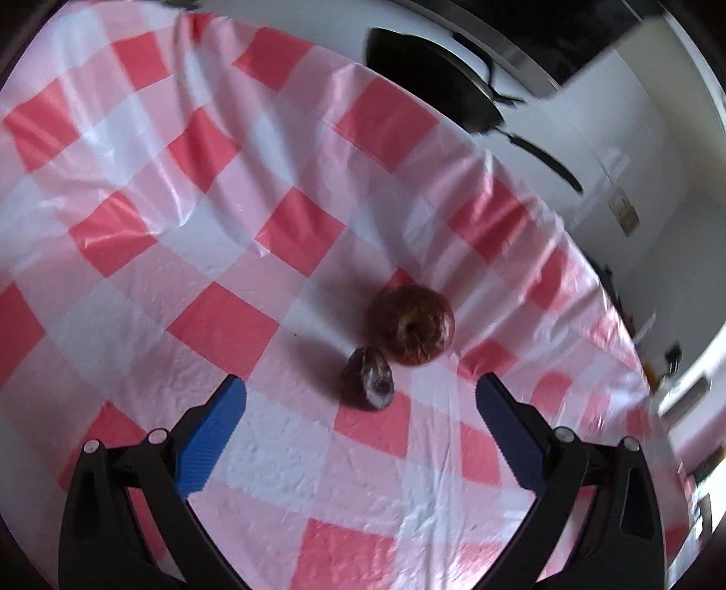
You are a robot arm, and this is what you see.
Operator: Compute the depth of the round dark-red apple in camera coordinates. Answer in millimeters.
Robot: 194
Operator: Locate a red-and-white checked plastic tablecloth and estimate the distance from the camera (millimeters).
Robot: x=227, y=318, 161 mm
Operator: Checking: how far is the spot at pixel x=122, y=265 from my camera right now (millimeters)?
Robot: 131
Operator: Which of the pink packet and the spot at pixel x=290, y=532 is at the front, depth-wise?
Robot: no pink packet in this image
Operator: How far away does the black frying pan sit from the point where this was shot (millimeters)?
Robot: 328
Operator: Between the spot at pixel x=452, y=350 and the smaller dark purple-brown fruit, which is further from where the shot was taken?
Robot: spot at pixel x=452, y=350
